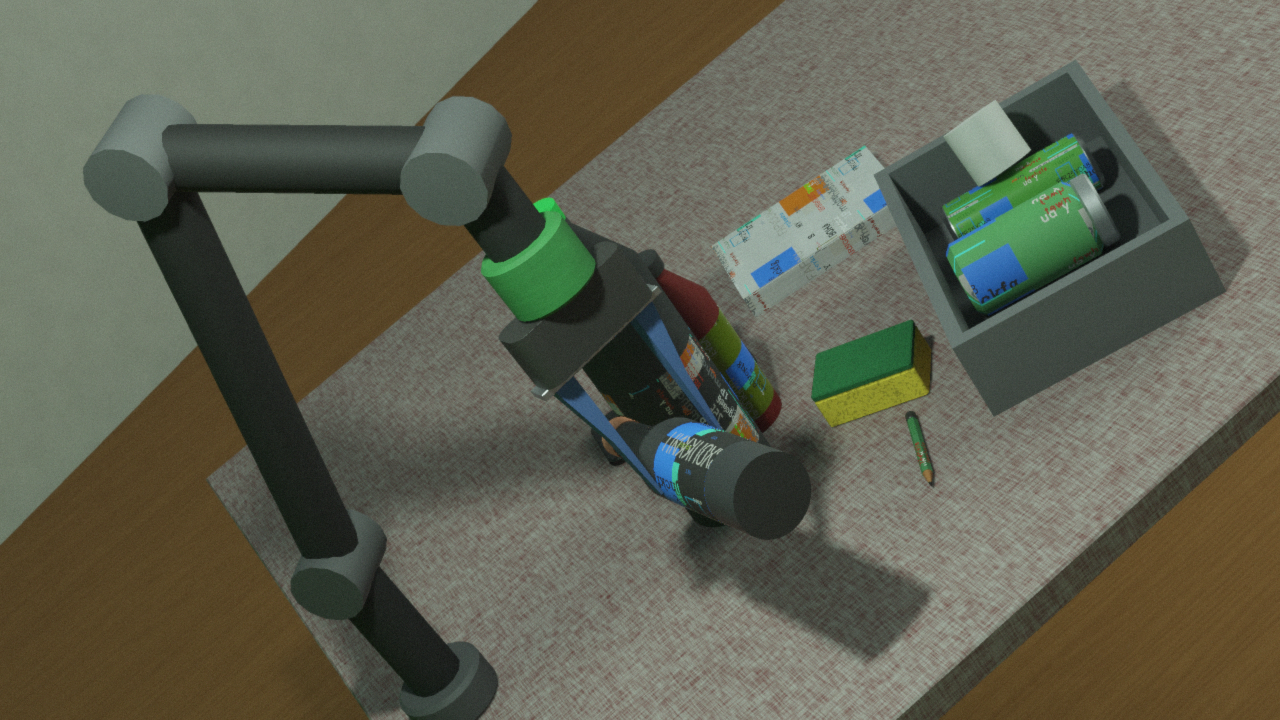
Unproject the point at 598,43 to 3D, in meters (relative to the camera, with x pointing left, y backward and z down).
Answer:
(0.090, -4.593, -0.690)

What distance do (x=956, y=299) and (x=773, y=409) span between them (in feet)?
0.592

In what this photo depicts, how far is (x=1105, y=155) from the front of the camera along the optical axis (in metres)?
1.824

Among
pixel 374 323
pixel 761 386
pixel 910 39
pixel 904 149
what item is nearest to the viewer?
pixel 761 386

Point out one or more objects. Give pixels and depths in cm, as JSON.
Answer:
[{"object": "cylinder", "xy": [987, 143], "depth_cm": 176.1}, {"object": "bottle", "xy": [720, 474], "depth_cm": 140.6}]

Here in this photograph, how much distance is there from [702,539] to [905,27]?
0.723 m

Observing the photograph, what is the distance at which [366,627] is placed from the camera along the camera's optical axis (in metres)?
1.662

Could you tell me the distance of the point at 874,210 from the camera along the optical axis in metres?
1.919

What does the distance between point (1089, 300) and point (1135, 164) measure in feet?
0.441

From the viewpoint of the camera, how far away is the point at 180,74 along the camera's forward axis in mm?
4442

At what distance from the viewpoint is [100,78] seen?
4335 mm

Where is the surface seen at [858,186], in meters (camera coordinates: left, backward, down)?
(-0.204, -1.966, -0.162)

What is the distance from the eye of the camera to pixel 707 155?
2.226 meters

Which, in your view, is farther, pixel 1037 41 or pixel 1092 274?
pixel 1037 41

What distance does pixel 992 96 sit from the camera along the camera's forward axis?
2005 millimetres

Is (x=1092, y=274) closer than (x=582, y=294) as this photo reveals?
No

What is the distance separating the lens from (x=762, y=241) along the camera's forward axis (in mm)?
1985

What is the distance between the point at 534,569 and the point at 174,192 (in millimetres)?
551
